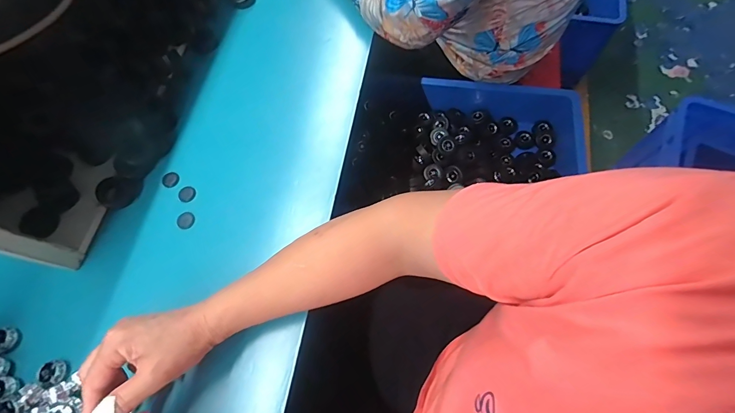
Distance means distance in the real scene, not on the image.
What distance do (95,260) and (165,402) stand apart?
7.67 inches

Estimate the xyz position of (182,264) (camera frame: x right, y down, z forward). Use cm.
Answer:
(-24.3, 7.6, 48.8)

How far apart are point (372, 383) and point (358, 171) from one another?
15.18 inches

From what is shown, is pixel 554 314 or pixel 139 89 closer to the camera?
pixel 554 314

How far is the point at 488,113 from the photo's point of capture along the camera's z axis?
0.794m

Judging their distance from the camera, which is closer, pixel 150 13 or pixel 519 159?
pixel 150 13

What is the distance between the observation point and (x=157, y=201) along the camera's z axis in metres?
0.475

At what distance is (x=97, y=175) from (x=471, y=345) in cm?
47.7

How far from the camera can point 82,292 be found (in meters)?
0.436

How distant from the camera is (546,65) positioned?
88.3cm

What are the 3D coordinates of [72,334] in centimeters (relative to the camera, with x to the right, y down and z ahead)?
(-32.9, 14.3, 41.3)

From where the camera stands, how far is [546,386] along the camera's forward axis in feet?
0.778

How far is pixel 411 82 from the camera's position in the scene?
2.457ft

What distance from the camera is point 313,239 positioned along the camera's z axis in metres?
0.357

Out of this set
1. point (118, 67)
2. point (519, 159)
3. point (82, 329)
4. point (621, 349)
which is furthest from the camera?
point (519, 159)

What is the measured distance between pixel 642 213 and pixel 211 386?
40.1cm

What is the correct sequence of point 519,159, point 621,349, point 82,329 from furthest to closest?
point 519,159
point 82,329
point 621,349

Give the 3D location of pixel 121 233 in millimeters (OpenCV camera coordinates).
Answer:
(-302, 33, 455)

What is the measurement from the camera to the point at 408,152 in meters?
0.711

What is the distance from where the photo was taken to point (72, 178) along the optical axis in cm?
45.6

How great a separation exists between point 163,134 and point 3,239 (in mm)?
203

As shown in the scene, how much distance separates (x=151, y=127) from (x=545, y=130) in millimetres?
710

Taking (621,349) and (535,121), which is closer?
(621,349)
